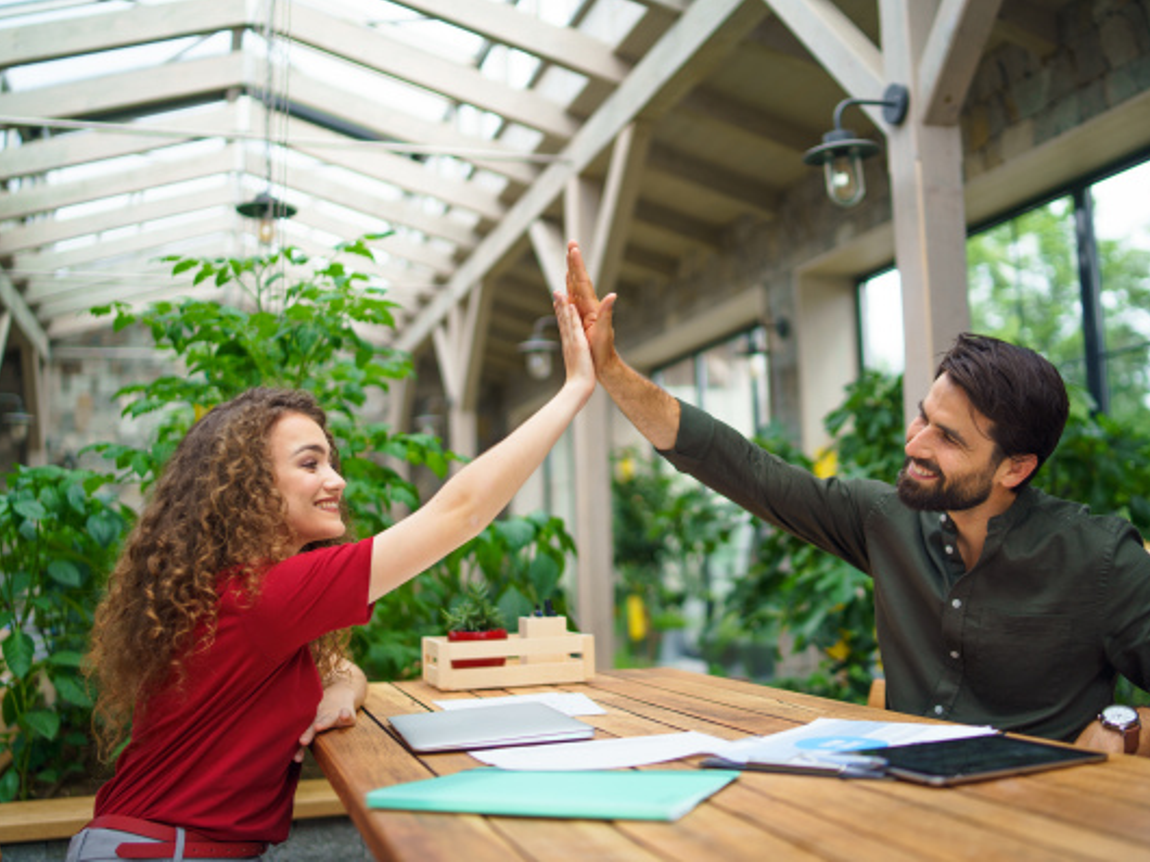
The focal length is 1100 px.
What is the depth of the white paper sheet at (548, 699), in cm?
162.7
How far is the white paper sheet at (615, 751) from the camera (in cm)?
115.8
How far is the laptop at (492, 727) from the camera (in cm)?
129.2
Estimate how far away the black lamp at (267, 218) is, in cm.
435.5
